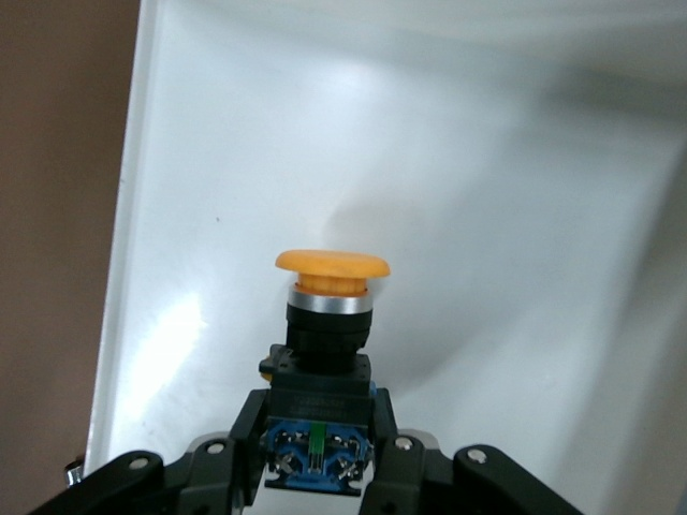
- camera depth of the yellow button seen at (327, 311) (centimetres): 13.6
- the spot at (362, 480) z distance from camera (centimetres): 14.2
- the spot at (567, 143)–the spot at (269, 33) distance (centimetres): 13.0
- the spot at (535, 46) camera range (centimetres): 16.6
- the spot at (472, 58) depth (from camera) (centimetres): 16.6
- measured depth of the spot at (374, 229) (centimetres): 17.9
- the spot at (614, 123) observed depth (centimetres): 17.1
